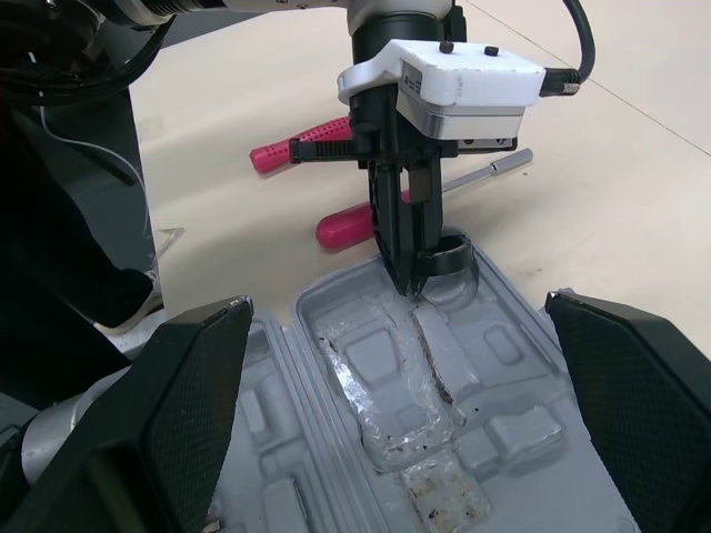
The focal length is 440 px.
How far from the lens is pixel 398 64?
17.5 cm

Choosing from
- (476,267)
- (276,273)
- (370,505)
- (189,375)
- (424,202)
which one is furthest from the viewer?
(276,273)

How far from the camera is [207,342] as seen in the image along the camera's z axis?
2.94 inches

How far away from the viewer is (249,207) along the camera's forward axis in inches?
14.11

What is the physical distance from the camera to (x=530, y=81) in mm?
156

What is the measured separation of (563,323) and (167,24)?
0.944ft

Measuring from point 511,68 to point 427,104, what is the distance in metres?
0.032

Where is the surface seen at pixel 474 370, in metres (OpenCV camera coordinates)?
(0.063, 0.055, 0.231)

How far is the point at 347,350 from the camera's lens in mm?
255

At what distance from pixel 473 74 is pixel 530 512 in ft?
0.602

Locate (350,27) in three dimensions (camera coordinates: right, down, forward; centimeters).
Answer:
(-0.3, -12.5, 22.5)

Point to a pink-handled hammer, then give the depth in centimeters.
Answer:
[271, 157], 37.3 centimeters

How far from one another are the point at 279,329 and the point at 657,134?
0.327 meters

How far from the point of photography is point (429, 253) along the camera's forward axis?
0.238 m

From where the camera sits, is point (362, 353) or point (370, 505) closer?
point (370, 505)

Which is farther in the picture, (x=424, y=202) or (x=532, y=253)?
(x=532, y=253)

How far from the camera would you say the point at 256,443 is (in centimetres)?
22.7

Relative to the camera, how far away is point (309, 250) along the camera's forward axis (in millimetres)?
317

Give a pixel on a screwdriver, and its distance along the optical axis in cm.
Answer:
(350, 229), 30.2 cm
